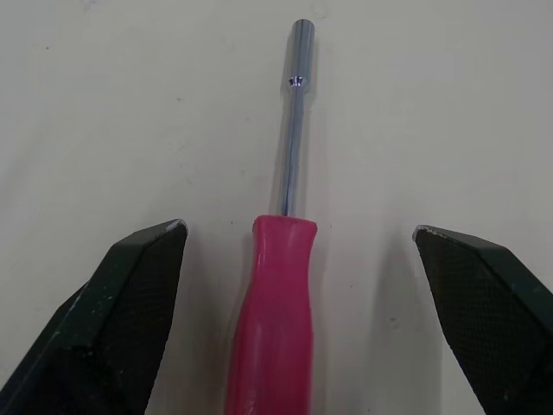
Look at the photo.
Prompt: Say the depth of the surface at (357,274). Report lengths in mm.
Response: Measured from the camera, the surface at (357,274) is 103 mm away.

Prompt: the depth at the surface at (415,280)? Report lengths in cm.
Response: The distance between the lens and the surface at (415,280) is 10.5 cm.

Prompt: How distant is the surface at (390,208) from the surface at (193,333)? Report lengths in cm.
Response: The straight-line distance between the surface at (193,333) and the surface at (390,208) is 7.2 cm.

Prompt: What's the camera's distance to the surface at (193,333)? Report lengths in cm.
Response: The camera is separated from the surface at (193,333) by 9.4 cm.

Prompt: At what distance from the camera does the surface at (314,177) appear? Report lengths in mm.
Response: The surface at (314,177) has a depth from the camera of 114 mm.

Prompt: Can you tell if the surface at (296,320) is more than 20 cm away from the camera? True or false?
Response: False.

